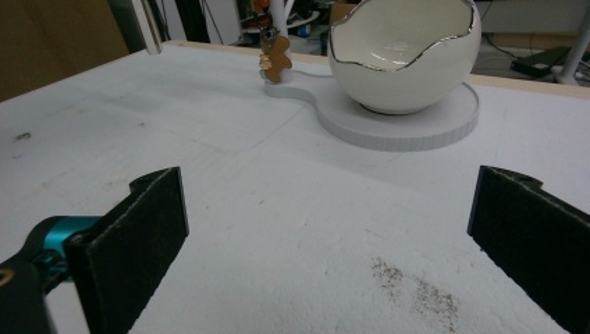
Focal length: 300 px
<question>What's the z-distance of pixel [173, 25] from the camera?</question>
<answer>57.3 inches.</answer>
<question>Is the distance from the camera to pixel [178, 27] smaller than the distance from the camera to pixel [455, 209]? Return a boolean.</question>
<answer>False</answer>
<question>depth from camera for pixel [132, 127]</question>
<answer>14.6 inches.</answer>
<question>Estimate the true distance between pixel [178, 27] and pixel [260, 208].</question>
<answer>60.4 inches.</answer>
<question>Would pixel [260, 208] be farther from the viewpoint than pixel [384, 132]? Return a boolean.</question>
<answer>False</answer>
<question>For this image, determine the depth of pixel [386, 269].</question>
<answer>7.3 inches.</answer>
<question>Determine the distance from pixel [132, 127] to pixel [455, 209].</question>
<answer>14.1 inches.</answer>
